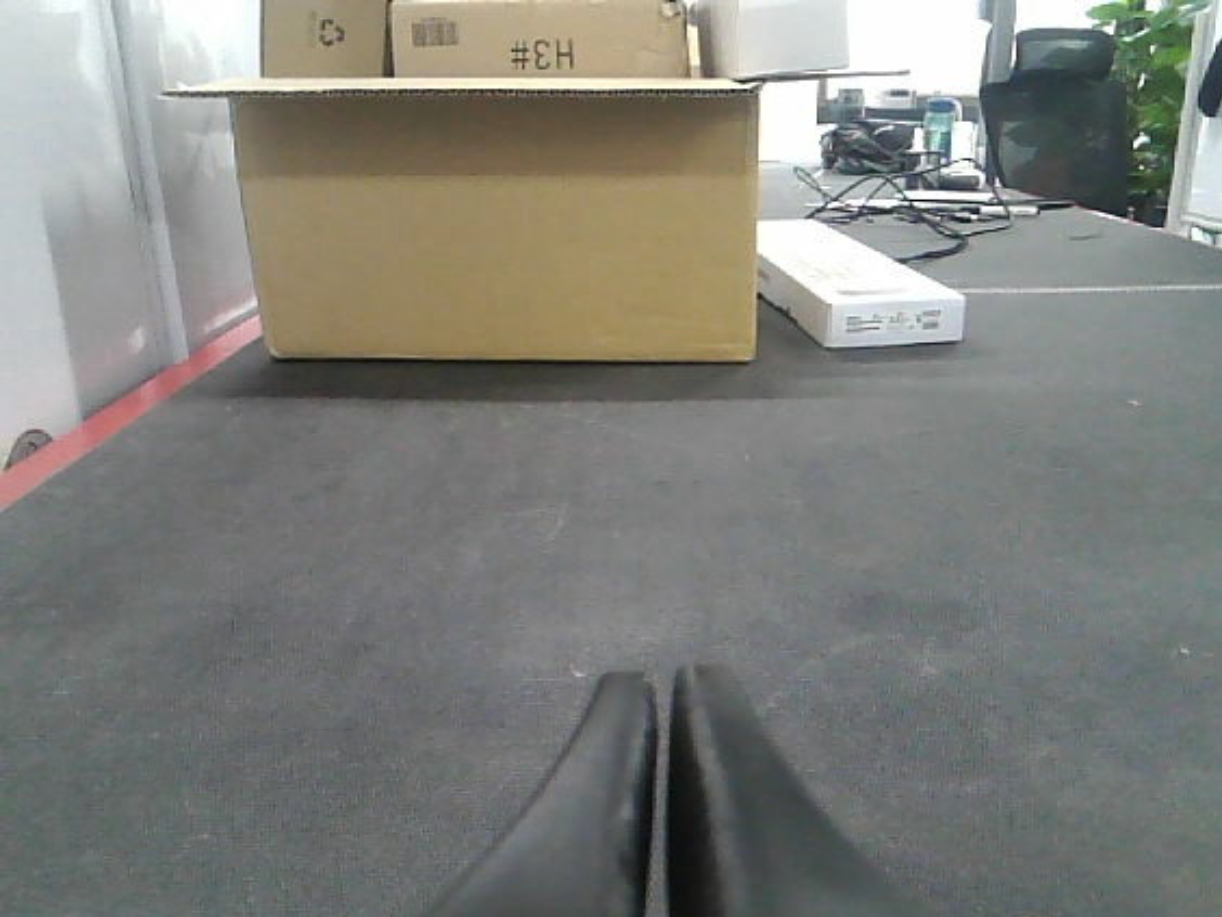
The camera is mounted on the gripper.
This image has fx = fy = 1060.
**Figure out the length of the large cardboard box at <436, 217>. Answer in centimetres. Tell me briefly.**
around 44.0cm

